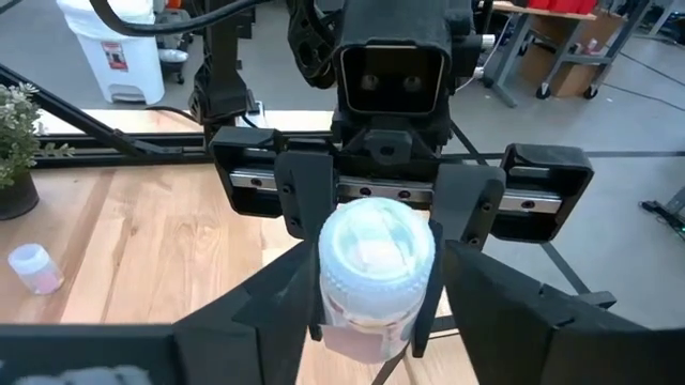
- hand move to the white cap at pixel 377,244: left 0.2 centimetres, then up 1.1 centimetres, then back 1.3 centimetres
